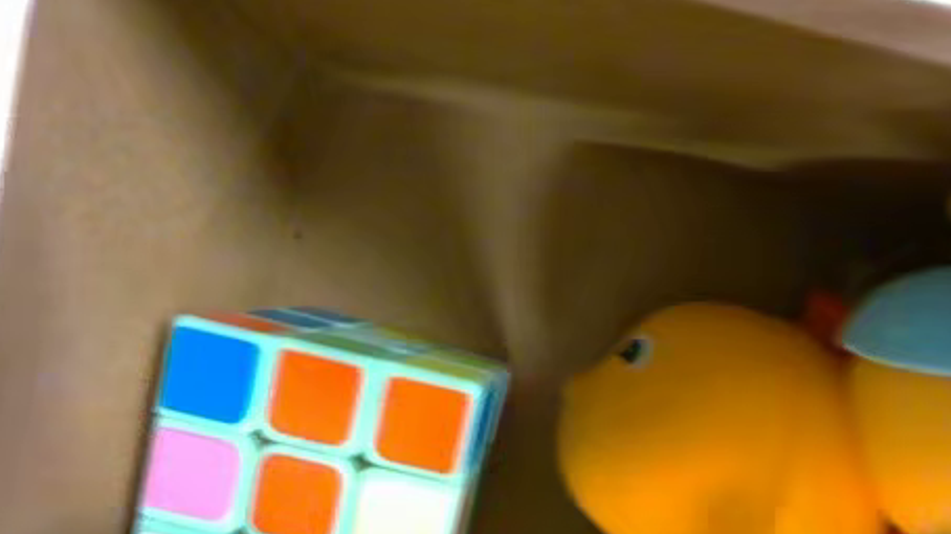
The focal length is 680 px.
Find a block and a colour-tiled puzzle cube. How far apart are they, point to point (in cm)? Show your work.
Block: pixel (200, 463), depth ≈ 12.0 cm
Colour-tiled puzzle cube: pixel (325, 430), depth ≈ 11.9 cm
Offset in the image plane ≈ 2.4 cm
Depth offset = 12.0 − 11.9 = 0.1 cm
Distance = √(offset in the image plane² + depth offset²) = √(2.4² + 0.1²) = 2.4 cm
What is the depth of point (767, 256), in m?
0.172
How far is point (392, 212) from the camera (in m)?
0.171
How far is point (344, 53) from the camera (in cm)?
14.7
